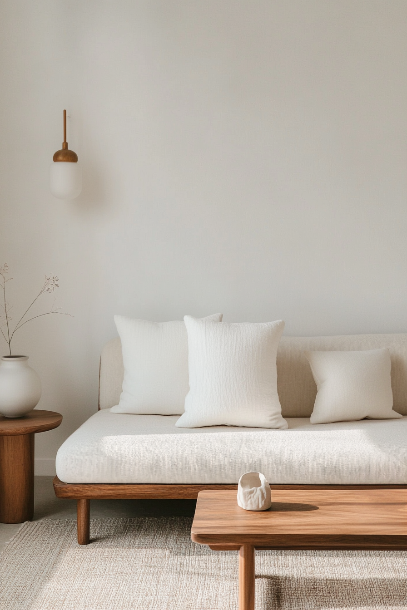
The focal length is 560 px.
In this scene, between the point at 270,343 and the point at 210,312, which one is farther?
the point at 210,312

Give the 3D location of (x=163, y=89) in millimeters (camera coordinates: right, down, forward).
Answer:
(-240, -1304, 3408)

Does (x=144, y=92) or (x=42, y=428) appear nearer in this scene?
(x=42, y=428)

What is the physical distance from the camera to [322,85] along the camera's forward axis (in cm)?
338

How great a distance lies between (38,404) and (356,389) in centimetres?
197

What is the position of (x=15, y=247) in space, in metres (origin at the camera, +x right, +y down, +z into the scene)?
(-1.17, -0.36, 3.51)

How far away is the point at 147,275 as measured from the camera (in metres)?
3.48

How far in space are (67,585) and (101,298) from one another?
1752 millimetres

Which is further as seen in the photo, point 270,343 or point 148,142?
point 148,142

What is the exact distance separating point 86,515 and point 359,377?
4.80 ft

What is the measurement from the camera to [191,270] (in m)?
3.46

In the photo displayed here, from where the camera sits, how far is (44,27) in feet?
11.2

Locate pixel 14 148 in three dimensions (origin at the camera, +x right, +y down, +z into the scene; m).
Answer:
(-1.17, -0.97, 3.47)

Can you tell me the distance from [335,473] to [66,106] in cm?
260

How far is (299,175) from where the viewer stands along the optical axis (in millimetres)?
3412

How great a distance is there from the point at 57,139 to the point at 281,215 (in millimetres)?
1450

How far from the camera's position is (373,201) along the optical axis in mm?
3410

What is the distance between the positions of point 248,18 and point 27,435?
2686 millimetres

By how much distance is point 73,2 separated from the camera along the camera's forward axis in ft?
11.1

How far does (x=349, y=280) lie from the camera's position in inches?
135

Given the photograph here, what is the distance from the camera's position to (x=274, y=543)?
65.2 inches
